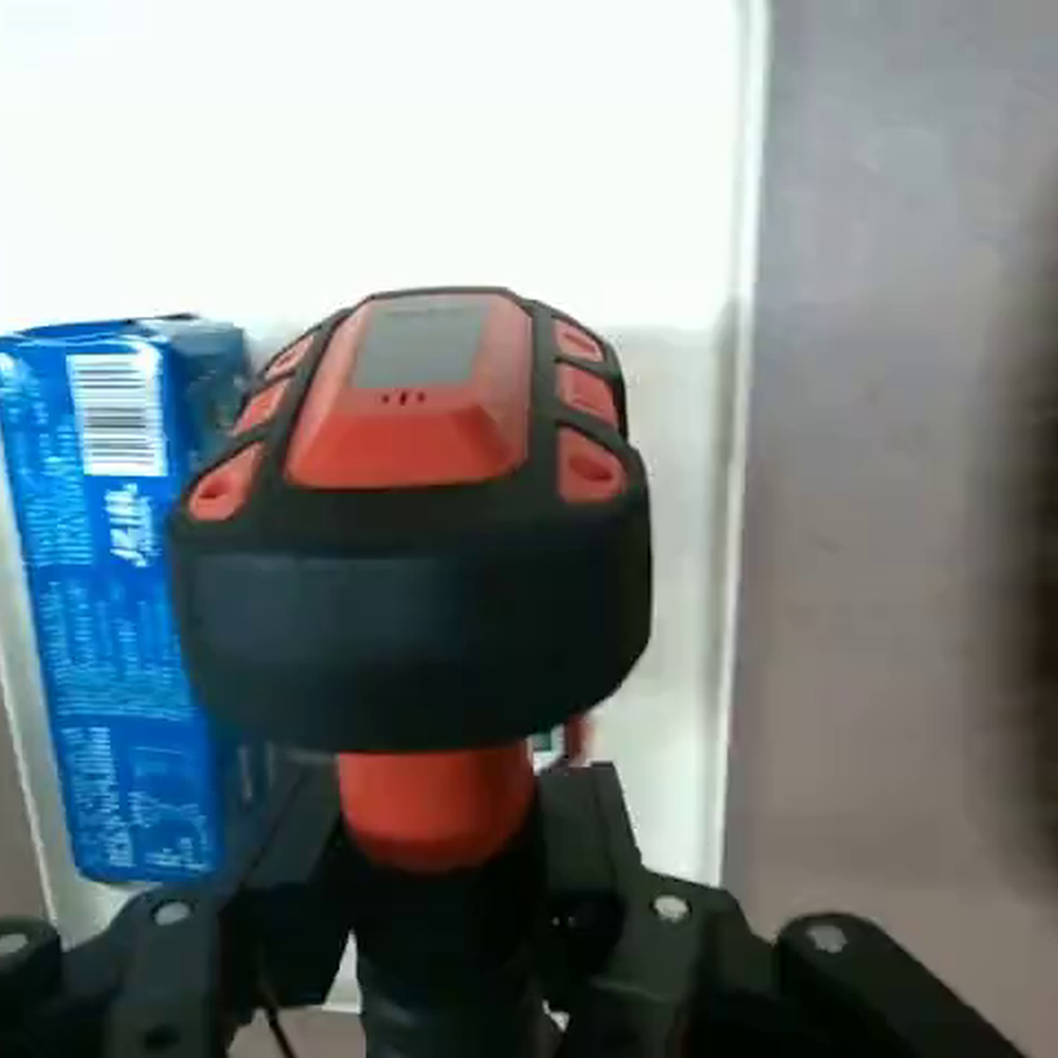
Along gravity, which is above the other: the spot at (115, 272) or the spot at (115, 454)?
the spot at (115, 454)

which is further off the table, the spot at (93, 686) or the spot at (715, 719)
the spot at (93, 686)

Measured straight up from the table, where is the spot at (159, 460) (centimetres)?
around 5.6 centimeters

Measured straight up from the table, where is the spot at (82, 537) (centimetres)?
around 5.7 centimeters

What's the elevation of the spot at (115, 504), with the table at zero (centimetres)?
around 5.7 centimeters

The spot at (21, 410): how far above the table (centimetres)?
around 5.7 centimeters

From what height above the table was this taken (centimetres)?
around 27.6 centimeters

